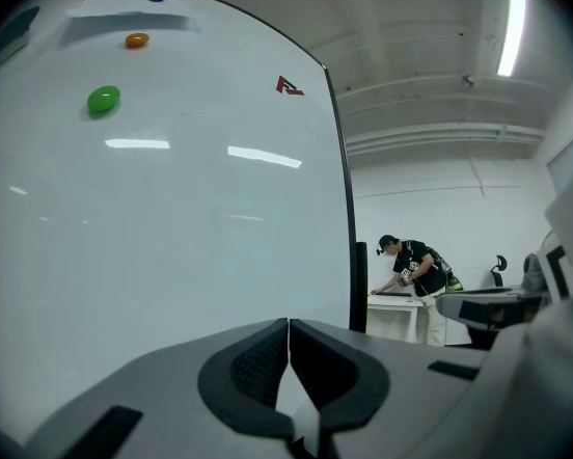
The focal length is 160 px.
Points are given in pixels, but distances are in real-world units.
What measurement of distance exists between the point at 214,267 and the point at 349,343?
0.352 ft

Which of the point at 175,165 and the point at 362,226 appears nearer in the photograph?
the point at 175,165

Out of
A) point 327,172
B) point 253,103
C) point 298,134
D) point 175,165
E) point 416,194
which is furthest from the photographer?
point 416,194

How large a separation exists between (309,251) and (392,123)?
9.087 feet

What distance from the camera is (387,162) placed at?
2.236 m

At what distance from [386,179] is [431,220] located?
92.7 centimetres

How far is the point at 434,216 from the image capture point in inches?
67.96

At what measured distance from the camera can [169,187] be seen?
4.09 inches

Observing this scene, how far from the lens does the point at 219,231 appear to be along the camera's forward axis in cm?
12.5

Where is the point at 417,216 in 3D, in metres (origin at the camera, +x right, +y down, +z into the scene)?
(1.876, -0.218, 1.863)

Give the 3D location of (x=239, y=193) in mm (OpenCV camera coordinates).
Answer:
(-44, -34, 141)

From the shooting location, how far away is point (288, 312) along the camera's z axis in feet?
0.503

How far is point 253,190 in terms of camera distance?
0.152 meters

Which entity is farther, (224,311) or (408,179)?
(408,179)

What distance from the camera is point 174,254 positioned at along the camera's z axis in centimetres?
10.0

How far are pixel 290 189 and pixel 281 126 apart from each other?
3.72 inches

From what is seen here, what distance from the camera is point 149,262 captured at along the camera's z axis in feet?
0.288

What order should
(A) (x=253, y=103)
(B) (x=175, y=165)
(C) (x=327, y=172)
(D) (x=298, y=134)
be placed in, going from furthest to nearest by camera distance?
(C) (x=327, y=172)
(D) (x=298, y=134)
(A) (x=253, y=103)
(B) (x=175, y=165)

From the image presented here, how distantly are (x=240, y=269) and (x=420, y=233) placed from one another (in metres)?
2.538

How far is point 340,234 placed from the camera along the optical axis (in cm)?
23.9

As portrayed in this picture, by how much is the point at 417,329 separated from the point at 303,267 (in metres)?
2.023

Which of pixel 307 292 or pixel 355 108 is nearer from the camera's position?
pixel 307 292

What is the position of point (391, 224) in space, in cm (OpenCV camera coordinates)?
(154.2, -8.9, 204.9)
